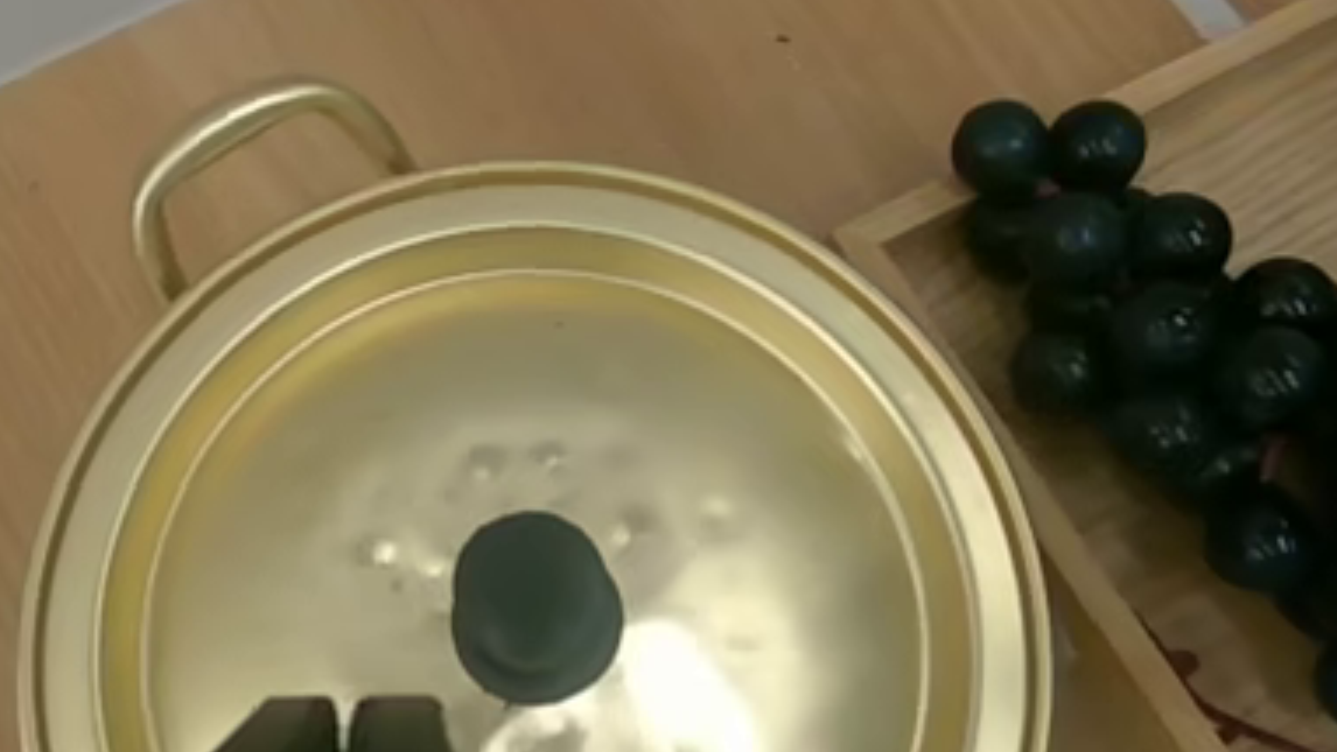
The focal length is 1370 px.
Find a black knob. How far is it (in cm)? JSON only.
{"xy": [537, 613], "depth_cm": 20.1}
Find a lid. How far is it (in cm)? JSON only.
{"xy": [733, 673], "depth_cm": 22.4}
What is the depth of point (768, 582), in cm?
23.0
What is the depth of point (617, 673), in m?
0.221
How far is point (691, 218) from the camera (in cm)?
24.9
